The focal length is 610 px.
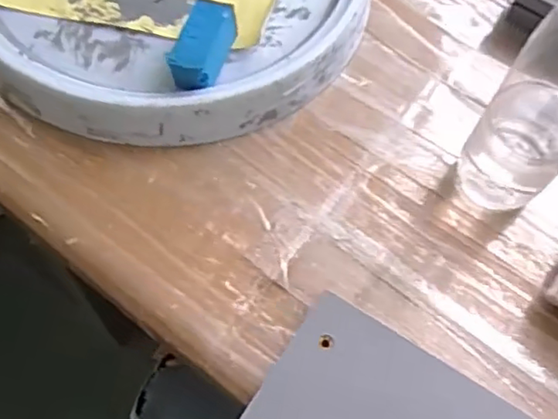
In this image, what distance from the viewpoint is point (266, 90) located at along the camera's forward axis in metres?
0.389

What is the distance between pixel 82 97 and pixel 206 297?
147 mm

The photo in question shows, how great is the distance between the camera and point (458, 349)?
0.353 m

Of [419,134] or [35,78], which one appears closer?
[35,78]

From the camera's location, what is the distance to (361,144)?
410mm

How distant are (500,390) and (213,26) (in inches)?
10.78

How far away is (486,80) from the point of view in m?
0.439

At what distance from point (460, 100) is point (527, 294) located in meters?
0.144

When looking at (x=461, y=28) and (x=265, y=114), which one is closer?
(x=265, y=114)

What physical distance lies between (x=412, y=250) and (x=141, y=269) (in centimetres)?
16.5

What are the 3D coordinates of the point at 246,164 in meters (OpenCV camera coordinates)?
(-0.021, -0.029, 0.400)

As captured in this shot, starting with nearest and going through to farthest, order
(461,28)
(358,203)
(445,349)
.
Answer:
(445,349), (358,203), (461,28)

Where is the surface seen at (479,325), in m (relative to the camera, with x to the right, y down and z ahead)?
(0.118, 0.068, 0.360)

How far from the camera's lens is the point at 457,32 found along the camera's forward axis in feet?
1.507

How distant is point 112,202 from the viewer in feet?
1.232

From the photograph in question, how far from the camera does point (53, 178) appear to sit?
1.258ft

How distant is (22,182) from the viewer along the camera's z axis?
1.253ft

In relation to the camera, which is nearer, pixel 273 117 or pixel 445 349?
pixel 445 349

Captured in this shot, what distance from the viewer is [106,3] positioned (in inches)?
16.66

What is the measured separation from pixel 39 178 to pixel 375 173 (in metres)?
0.215

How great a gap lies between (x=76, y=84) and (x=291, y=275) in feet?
0.585

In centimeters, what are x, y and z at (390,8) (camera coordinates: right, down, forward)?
(8.4, -15.1, 46.5)

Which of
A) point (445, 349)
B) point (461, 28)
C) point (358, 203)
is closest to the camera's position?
point (445, 349)
